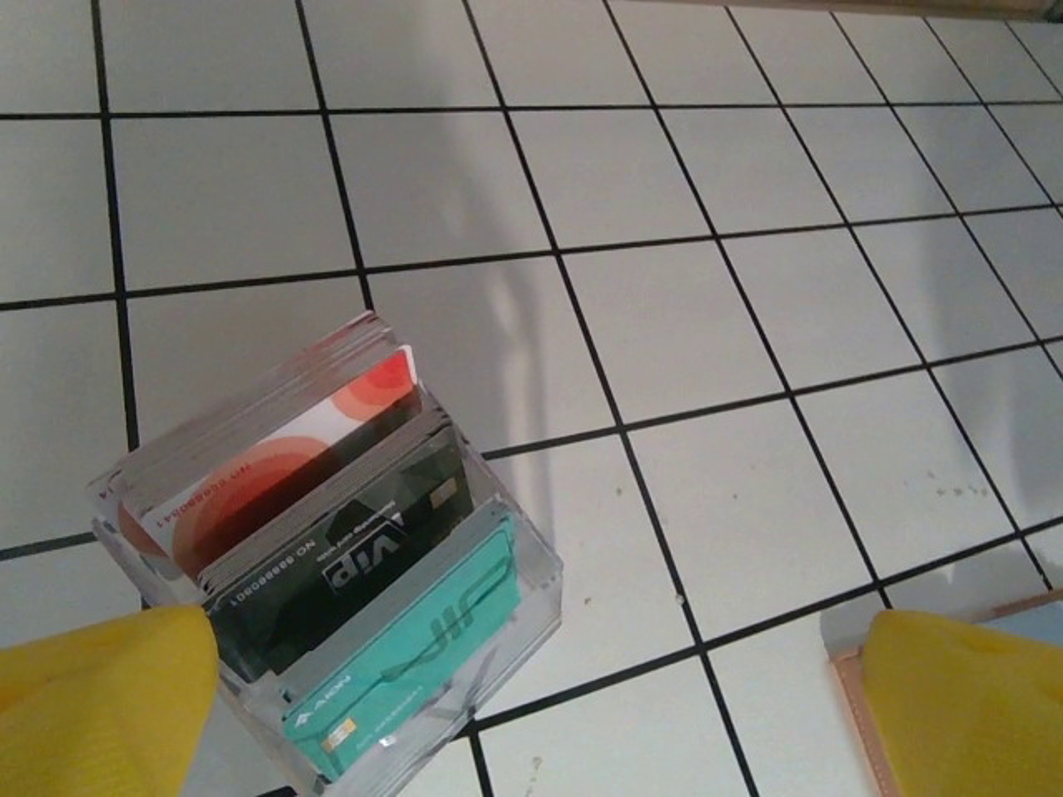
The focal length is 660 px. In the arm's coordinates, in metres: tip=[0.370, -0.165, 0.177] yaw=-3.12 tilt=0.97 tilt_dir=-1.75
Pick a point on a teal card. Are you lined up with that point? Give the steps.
Teal card: at (404, 664)
Going straight down, the gripper lands at: (416, 698)
Gap right in the image ~ -0.007 m
Gap up in the image ~ 0.008 m
Image right, in the arm's axes = (cos(yaw), sin(yaw)) = (cos(-3.12), sin(-3.12)) = (-1.000, -0.022)
Image up, in the arm's axes = (-sin(yaw), cos(yaw)) = (0.022, -1.000)
Move = gap right * image right + gap up * image up = -0.007 * (-1.000, -0.022) + 0.008 * (0.022, -1.000) = (0.007, -0.008) m
Goal = tip + move = (0.370, -0.165) + (0.007, -0.008) = (0.377, -0.173) m
Distance to move = sqrt(0.007**2 + (-0.008)**2) = 0.011 m
Lined up (within 0.02 m)? 0.011 < 0.02, so yes
